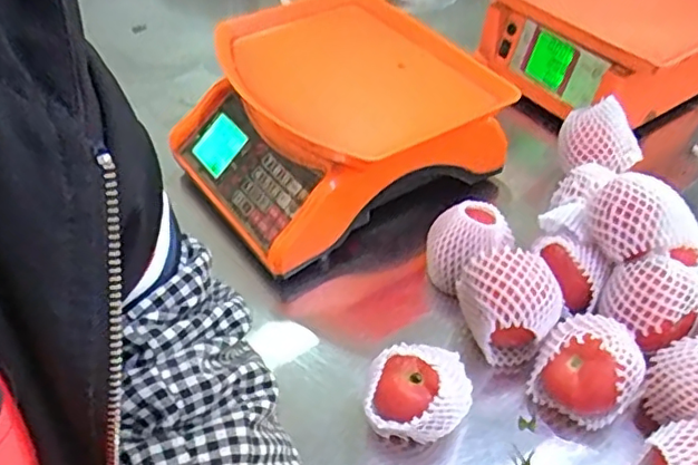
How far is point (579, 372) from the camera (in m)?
0.497
